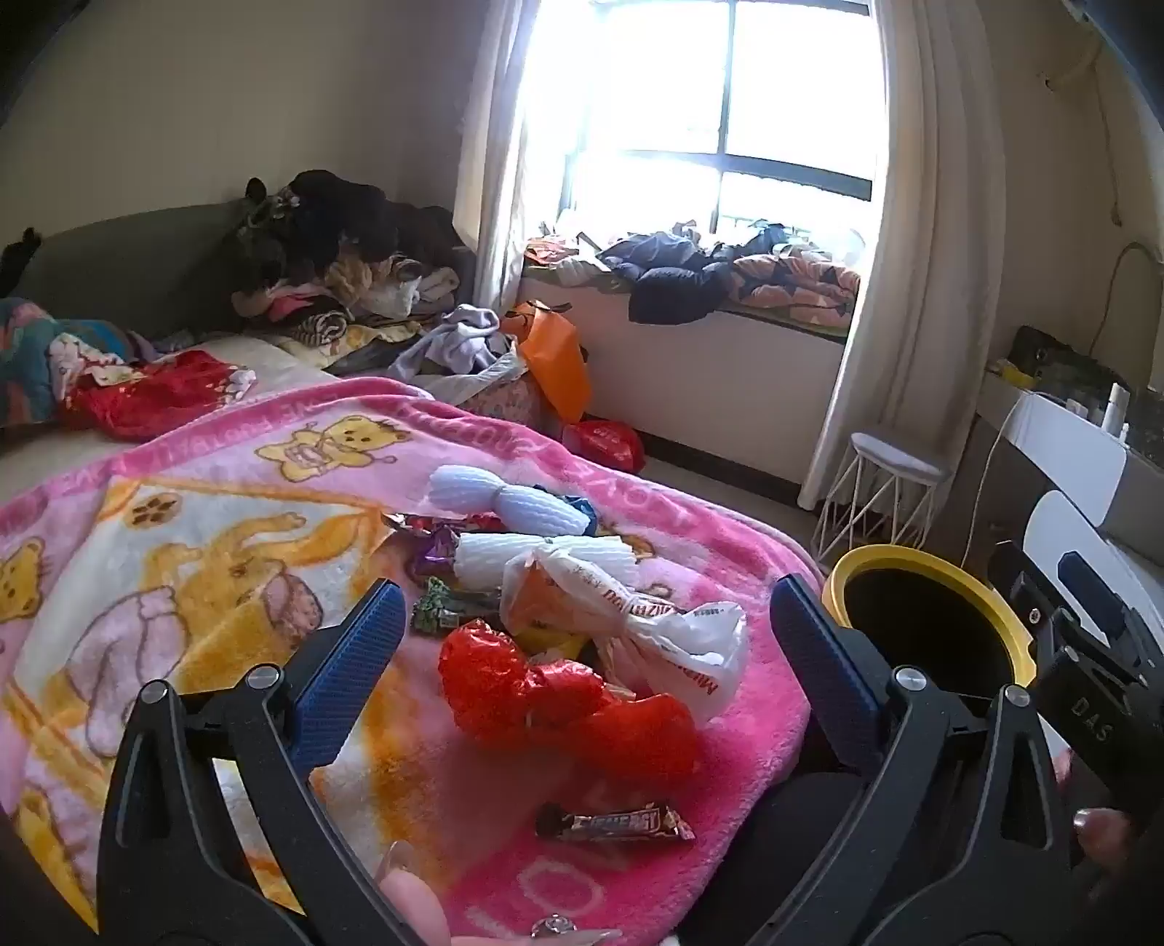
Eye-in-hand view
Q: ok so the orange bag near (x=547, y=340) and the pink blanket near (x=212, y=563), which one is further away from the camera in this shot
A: The orange bag is further.
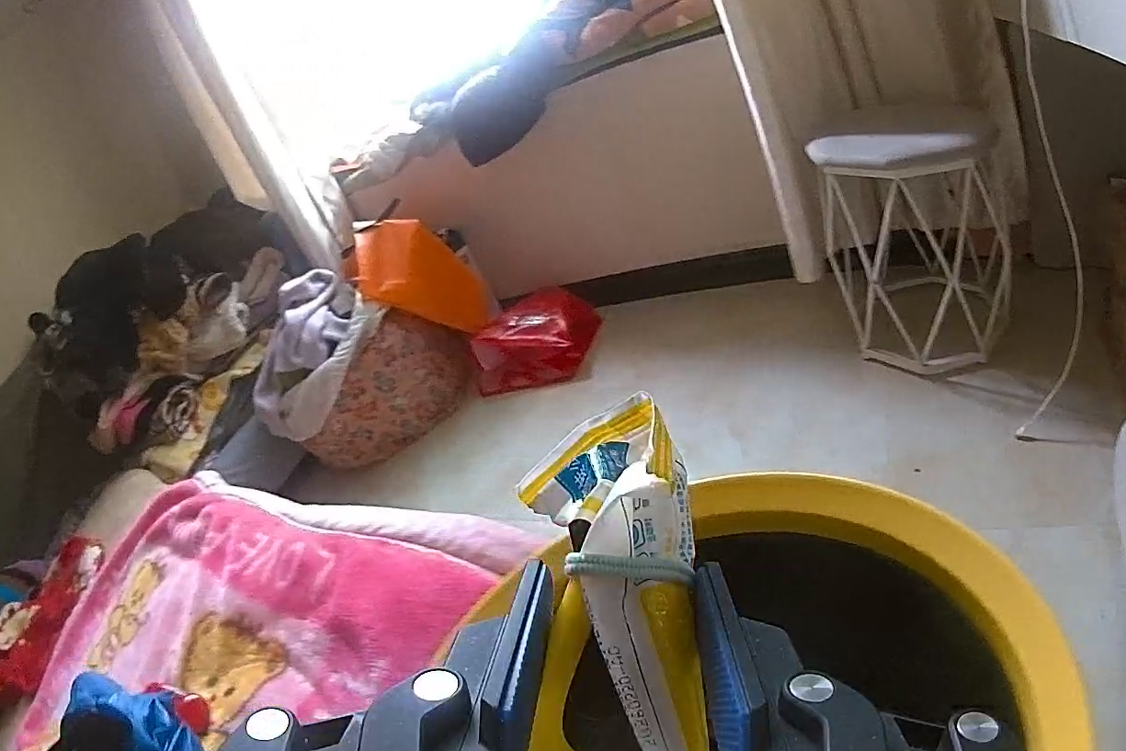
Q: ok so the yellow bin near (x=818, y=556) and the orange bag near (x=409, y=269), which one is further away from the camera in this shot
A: The orange bag is further.
